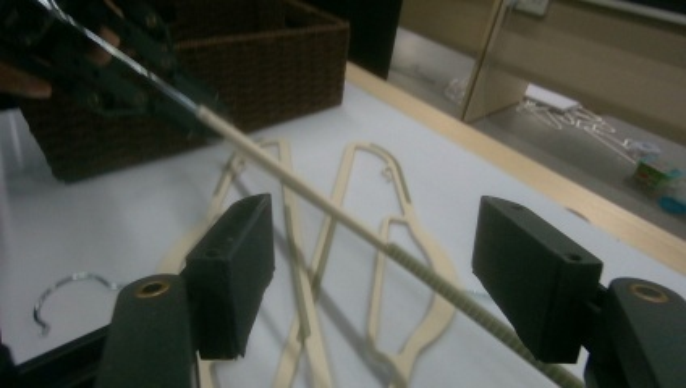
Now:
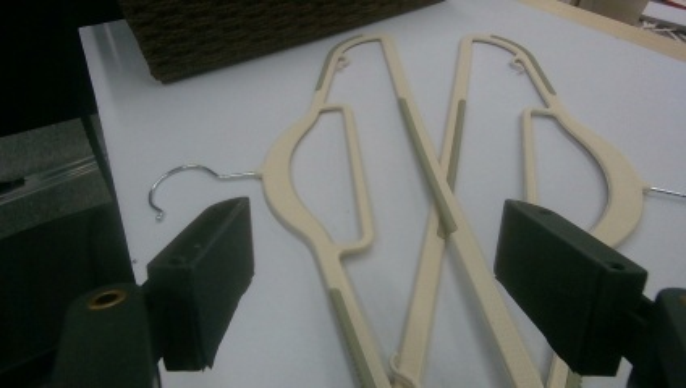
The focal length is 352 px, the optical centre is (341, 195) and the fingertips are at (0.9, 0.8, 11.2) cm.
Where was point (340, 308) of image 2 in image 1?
out of view
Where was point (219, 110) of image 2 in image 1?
[119, 215]
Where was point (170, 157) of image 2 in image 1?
[61, 265]
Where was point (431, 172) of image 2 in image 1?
[299, 281]
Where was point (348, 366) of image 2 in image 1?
out of view
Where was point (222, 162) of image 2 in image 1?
[114, 271]
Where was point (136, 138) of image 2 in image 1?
[29, 245]
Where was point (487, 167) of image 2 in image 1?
[346, 273]
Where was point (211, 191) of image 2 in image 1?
[100, 302]
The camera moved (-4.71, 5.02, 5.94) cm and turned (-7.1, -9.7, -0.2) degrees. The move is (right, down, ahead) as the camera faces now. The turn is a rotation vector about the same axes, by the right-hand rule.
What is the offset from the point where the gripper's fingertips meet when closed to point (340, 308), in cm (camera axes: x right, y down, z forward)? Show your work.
Match in image 1: out of view, so can't triangulate
Depth: about 18.5 cm
Right of the camera = (x - centre x) * depth / focal length = (340 - 341) * 18.5 / 352 = -0.1 cm
Down from the camera = (y - centre y) * depth / focal length = (308 - 195) * 18.5 / 352 = 5.9 cm
From the fingertips = (right, down, depth) - fingertips = (-0.1, 5.9, 18.5) - (0.9, 0.8, 11.2) = (-1.0, 5.1, 7.3) cm
Between the fingers? no
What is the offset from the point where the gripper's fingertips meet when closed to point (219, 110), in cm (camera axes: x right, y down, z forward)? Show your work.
Match in image 1: (119, 215)
Lens distortion: small
Corrected for the turn = (119, 215) rotated by (7.1, 9.7, 0.2) degrees = (195, 171)
Disparity in y = 171 - 110 = 61 px
Pixels from centre = 171 - 195 = -24 px
Depth = (focal length * move down - pixels from centre * move ahead) / disparity = (352 * 5.02 - (-24) * 5.94) / 61 = (1767.04 - (-142.56)) / 61 = 1909.6 / 61 = 31.3 cm
Right of the camera = (x - centre x) * depth / focal length = (219 - 341) * 31.3 / 352 = -10.8 cm
Down from the camera = (y - centre y) * depth / focal length = (110 - 195) * 31.3 / 352 = -7.6 cm
From the fingertips = (right, down, depth) - fingertips = (-10.8, -7.6, 31.3) - (0.9, 0.8, 11.2) = (-11.7, -8.4, 20.1) cm
Between the fingers? no
